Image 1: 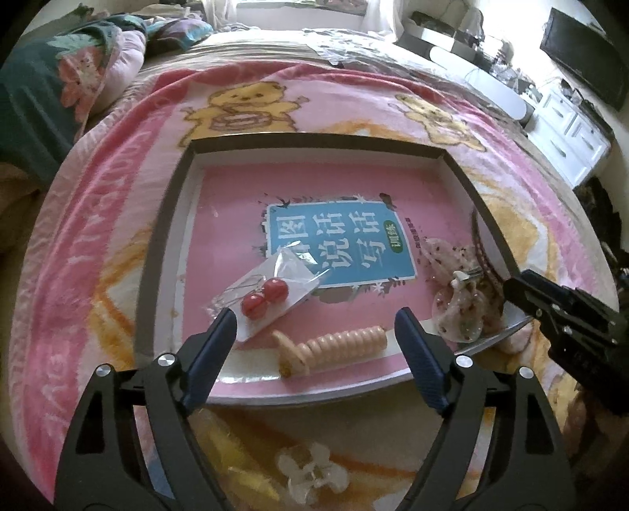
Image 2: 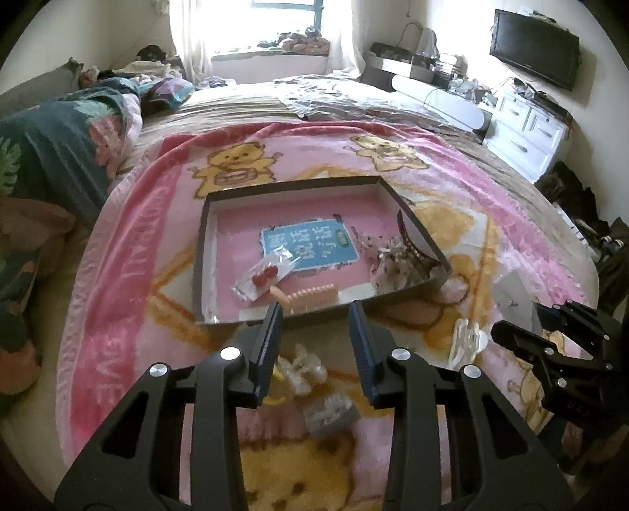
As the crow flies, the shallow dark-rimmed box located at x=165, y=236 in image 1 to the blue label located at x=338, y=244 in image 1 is 13.8 cm.
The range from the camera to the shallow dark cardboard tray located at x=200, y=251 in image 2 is 27.8 cm.
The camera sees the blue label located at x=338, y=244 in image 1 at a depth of 19.8 cm.
